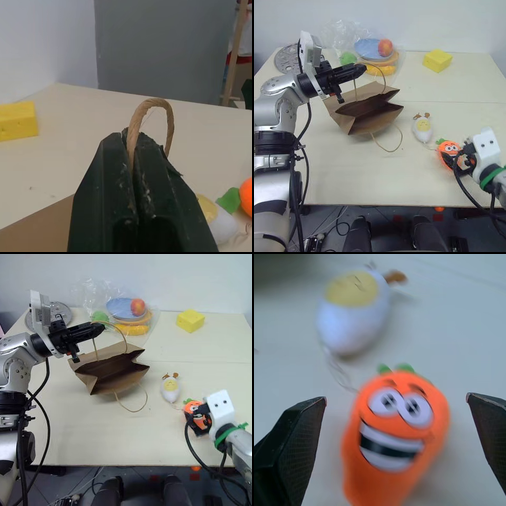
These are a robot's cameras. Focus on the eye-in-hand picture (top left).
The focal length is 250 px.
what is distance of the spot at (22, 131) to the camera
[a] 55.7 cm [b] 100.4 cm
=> [a] 55.7 cm
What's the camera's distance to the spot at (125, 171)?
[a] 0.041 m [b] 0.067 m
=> [b] 0.067 m
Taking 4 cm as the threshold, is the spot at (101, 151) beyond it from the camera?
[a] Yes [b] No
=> [a] Yes
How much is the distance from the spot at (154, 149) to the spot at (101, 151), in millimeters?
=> 16 mm
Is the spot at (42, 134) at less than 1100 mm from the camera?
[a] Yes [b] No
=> [a] Yes
